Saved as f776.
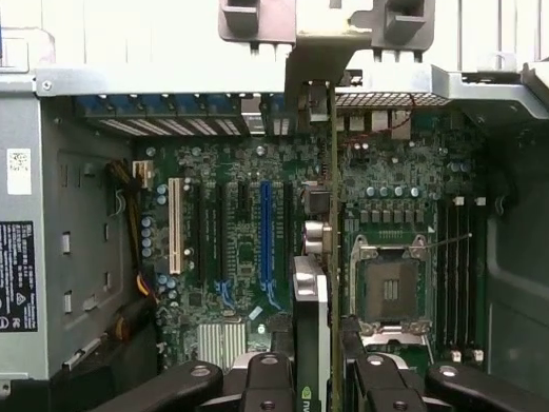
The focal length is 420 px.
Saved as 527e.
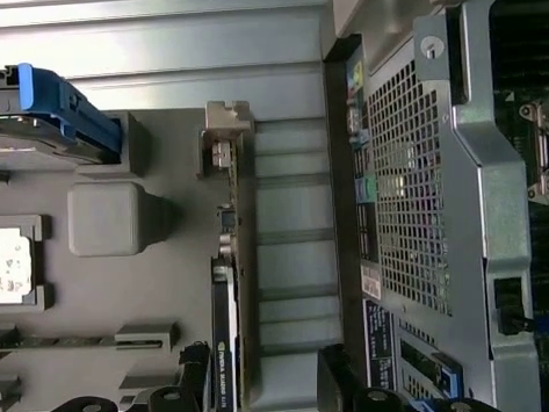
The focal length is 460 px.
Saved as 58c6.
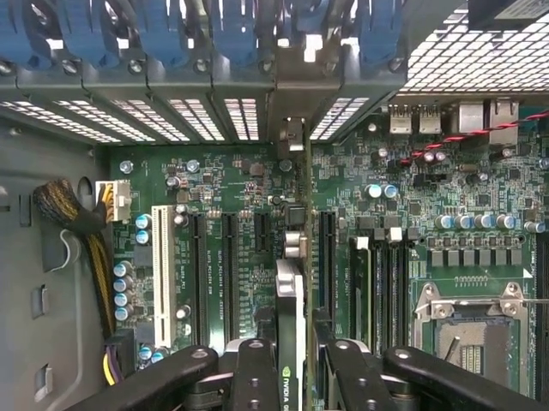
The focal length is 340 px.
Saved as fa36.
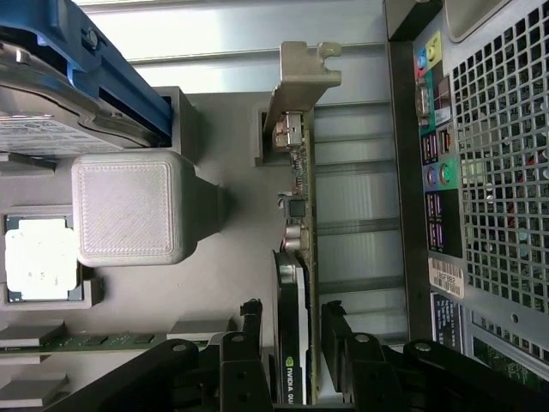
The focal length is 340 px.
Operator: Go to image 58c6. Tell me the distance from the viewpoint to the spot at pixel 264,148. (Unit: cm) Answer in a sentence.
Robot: From the lens, the spot at pixel 264,148 is about 21.2 centimeters away.
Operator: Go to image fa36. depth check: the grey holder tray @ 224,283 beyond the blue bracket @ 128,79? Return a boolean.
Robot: True
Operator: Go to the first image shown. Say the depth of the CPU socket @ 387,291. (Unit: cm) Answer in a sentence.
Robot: The range from the camera to the CPU socket @ 387,291 is 38.0 centimeters.
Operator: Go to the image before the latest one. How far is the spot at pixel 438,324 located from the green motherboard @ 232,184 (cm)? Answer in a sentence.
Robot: The direct distance between the spot at pixel 438,324 and the green motherboard @ 232,184 works out to 15.9 centimeters.
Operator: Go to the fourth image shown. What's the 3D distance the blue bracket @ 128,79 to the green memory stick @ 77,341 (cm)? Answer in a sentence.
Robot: The distance of the blue bracket @ 128,79 from the green memory stick @ 77,341 is about 16.7 centimeters.
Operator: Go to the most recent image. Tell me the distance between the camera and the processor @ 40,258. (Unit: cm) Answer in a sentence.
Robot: The processor @ 40,258 sits 20.4 centimeters from the camera.
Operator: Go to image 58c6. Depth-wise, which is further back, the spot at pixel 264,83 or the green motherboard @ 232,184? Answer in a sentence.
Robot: Between the green motherboard @ 232,184 and the spot at pixel 264,83, the one that lies farther from the camera is the green motherboard @ 232,184.
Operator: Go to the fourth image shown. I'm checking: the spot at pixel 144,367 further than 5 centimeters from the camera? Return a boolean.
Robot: True
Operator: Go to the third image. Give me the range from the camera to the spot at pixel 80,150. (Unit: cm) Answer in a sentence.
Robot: The spot at pixel 80,150 sits 18.6 centimeters from the camera.
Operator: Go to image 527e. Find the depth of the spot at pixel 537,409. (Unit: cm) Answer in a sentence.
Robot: In camera coordinates, the spot at pixel 537,409 has a depth of 16.2 centimeters.
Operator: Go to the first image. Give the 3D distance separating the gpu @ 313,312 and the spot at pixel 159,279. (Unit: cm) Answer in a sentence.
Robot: The gpu @ 313,312 and the spot at pixel 159,279 are 27.4 centimeters apart.
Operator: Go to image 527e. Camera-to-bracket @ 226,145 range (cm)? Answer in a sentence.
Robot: In camera coordinates, the bracket @ 226,145 has a depth of 23.6 centimeters.
